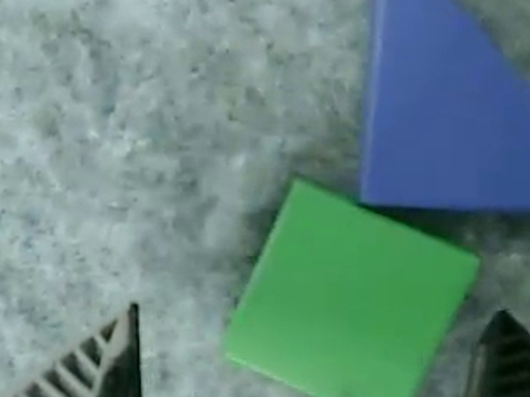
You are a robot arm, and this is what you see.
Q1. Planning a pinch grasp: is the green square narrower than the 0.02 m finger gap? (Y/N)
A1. N.

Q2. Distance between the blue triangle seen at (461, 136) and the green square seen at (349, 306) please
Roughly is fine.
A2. About 0.04 m.

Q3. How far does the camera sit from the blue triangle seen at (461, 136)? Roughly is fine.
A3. About 0.13 m.

